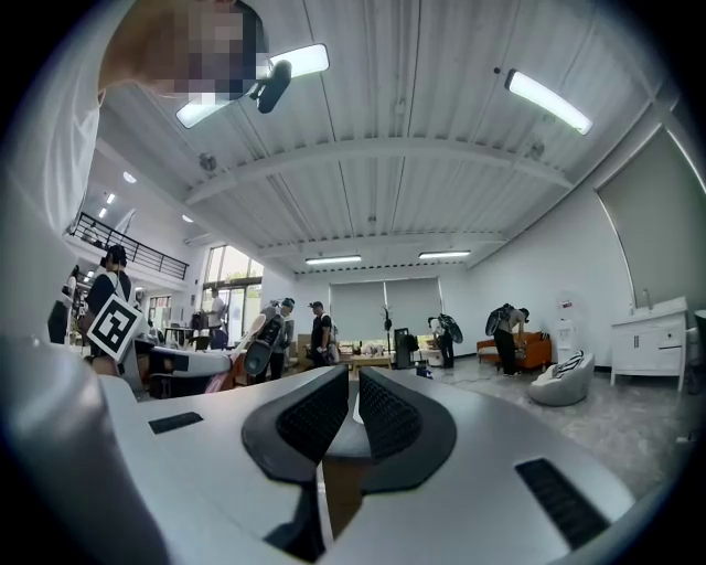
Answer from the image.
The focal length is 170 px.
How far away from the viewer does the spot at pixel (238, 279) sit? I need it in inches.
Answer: About 221.2in.
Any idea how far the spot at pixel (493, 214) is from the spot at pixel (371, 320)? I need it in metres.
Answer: Looks like 3.985m.
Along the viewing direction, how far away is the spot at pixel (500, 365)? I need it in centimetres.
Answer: It's roughly 263.7cm from the lens.
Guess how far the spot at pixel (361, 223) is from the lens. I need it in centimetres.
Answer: It's about 282.2cm away.
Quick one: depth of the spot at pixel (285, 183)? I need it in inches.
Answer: 73.2in.
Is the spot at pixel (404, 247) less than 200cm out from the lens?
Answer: No
